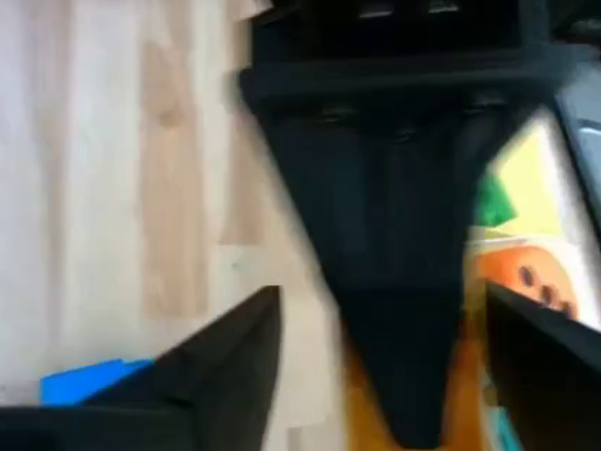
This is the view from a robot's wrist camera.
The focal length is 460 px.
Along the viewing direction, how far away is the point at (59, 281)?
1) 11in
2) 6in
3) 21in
1)
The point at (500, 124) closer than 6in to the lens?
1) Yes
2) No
1)
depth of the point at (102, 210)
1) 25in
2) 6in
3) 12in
3)
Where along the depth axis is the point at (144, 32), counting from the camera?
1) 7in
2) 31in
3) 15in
3)
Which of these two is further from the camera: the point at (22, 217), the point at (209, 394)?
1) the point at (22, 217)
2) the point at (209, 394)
1)
